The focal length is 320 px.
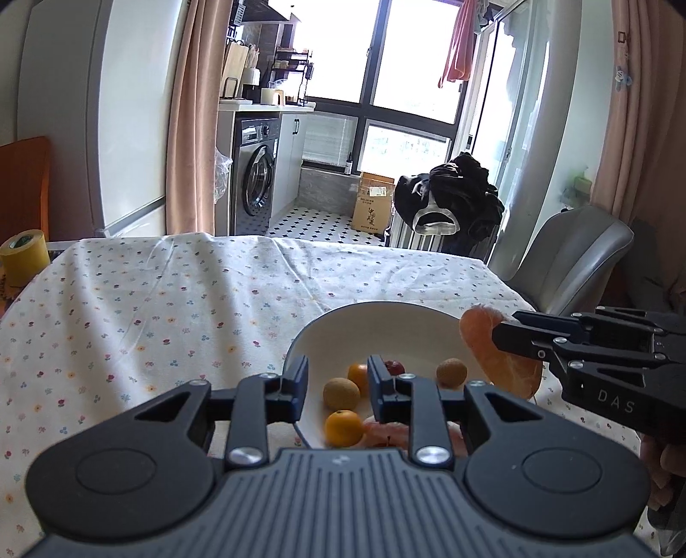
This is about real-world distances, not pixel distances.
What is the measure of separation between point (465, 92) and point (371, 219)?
4.520 ft

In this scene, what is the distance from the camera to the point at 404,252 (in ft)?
1.734

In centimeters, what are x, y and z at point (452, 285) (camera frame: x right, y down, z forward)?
(16.6, -0.1, 45.0)

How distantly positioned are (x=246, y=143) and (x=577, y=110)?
157.8 cm

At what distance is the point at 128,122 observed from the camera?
0.707 metres

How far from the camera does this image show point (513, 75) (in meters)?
1.344

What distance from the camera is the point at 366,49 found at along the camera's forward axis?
220.5 centimetres

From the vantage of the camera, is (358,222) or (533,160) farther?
(358,222)

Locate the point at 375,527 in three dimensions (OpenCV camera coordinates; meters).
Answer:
(0.006, 0.039, 0.040)

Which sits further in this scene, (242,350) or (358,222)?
(358,222)

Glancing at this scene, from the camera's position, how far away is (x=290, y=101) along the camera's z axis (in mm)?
2243

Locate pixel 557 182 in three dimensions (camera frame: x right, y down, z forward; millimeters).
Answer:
(900, -429, 1041)

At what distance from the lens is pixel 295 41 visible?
2.238m

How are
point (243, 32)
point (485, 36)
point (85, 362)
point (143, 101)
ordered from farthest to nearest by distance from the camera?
point (243, 32) → point (485, 36) → point (143, 101) → point (85, 362)

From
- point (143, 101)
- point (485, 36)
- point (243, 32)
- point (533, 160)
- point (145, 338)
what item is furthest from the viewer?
point (243, 32)

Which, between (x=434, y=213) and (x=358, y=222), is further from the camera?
(x=358, y=222)

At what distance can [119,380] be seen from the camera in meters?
0.199

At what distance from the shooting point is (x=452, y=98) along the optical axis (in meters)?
2.240

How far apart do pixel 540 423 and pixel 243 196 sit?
179.9 centimetres

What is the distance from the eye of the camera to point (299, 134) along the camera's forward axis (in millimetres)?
2357

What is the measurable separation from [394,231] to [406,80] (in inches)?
70.79

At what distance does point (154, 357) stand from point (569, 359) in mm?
305

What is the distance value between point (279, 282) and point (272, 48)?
109.06 inches
